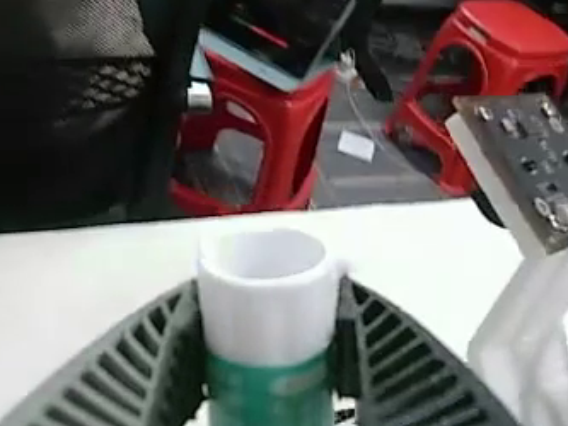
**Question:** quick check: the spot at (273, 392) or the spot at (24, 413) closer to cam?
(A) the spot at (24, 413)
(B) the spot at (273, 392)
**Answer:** A

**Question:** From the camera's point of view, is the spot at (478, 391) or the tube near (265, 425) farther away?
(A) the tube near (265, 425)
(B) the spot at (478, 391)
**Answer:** A

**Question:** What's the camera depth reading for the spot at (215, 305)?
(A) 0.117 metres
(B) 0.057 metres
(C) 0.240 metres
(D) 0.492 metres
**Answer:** A

